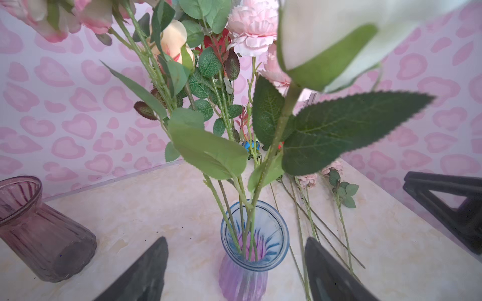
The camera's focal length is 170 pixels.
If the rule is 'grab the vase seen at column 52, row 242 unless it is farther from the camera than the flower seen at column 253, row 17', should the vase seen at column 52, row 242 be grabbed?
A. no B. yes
A. no

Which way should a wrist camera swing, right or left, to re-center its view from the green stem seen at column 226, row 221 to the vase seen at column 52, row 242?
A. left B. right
A. left

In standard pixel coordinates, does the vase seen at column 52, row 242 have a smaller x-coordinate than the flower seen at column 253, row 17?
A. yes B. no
A. yes

